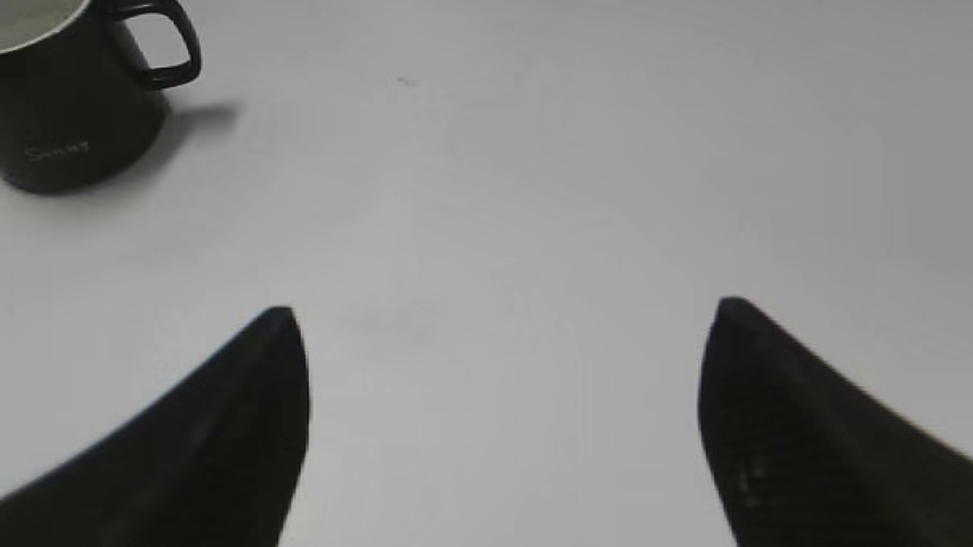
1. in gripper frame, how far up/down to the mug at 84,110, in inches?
It's 1.6 inches down in the gripper's frame.
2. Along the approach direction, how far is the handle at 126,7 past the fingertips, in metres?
It's 0.285 metres.
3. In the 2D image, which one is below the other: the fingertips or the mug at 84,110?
The fingertips appear below the mug at 84,110 in the 2D image.
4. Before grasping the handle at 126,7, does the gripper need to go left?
Yes.
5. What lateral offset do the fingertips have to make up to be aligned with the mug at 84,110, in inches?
About 7.5 inches left.
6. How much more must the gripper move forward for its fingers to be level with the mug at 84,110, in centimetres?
About 25.6 centimetres, forward only.
